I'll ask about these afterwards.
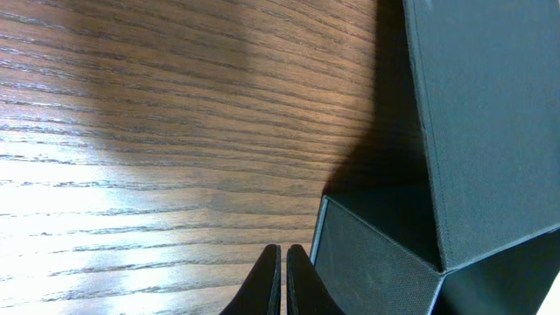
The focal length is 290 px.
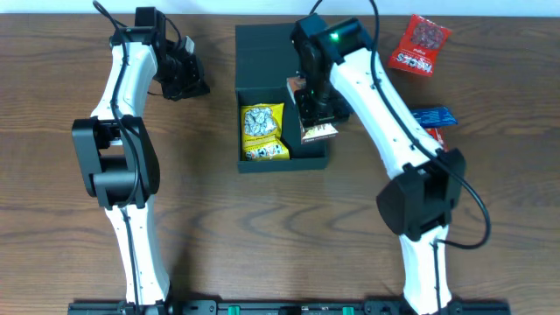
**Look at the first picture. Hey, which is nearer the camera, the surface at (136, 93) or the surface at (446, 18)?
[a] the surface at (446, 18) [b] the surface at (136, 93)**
b

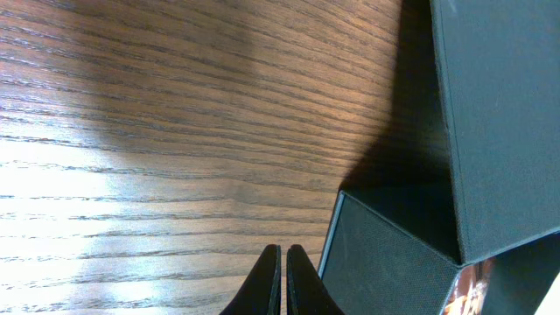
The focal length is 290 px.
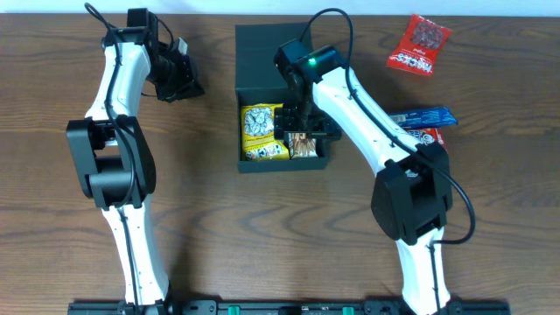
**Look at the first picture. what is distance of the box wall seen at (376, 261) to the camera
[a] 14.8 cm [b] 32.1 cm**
a

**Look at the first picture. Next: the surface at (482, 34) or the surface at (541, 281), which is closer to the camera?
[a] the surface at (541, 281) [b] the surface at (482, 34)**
b

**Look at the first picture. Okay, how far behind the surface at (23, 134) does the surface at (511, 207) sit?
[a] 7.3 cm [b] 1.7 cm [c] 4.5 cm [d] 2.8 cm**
c

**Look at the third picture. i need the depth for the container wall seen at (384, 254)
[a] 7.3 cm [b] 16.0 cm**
b

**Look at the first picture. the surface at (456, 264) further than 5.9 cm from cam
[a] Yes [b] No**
a

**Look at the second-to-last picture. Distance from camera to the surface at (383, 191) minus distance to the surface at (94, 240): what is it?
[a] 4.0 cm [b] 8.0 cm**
b

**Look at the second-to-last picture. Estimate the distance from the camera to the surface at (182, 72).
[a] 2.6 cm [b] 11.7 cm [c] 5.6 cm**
b

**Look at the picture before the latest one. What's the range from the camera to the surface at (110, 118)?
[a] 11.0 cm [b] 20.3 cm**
a

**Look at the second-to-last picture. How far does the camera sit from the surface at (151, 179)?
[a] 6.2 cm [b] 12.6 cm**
b

